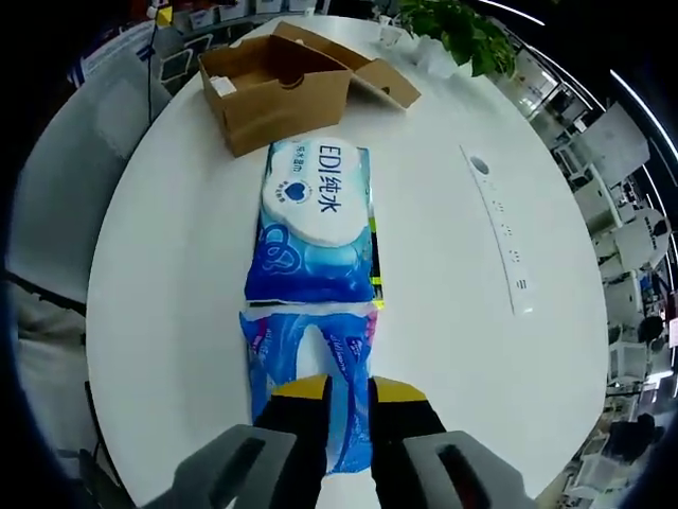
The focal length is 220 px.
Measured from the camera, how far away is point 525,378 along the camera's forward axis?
21.6 cm

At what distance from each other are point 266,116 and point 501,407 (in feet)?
1.459

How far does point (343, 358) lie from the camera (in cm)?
12.0

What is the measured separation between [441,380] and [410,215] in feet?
0.590

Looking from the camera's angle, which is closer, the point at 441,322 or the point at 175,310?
the point at 175,310

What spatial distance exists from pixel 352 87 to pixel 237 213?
327mm

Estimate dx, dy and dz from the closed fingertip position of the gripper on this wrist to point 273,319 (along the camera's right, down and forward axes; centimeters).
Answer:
(-5.8, -2.7, 0.2)

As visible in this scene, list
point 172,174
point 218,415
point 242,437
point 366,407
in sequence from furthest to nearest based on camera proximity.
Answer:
point 172,174 → point 218,415 → point 366,407 → point 242,437

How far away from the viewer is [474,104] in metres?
0.424

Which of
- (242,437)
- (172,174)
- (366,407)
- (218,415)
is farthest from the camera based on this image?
(172,174)

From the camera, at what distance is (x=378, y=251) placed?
219 mm

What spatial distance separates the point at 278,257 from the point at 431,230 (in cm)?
17.7

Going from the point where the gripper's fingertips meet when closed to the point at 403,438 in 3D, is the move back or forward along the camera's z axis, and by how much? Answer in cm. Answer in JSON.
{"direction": "back", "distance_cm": 7.0}

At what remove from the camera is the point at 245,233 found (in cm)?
19.7

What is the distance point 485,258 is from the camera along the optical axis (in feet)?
0.820

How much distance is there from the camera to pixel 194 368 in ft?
0.496

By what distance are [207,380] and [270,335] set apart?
0.330ft

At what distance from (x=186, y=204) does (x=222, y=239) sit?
2.86 inches

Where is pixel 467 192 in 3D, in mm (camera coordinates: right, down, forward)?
(170, -118, 279)

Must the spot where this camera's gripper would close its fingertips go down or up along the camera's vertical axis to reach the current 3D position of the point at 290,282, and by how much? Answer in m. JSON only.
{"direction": "up", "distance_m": 0.049}

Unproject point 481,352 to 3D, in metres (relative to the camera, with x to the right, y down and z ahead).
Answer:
(0.148, 0.089, 0.212)

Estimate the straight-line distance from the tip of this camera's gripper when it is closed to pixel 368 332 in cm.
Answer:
2.0

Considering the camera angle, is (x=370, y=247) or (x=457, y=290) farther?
(x=457, y=290)

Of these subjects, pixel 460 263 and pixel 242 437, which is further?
pixel 460 263

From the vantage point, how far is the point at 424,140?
29.5cm

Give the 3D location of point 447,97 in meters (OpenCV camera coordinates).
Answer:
(0.242, -0.442, 0.391)

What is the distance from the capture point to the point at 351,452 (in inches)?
4.20
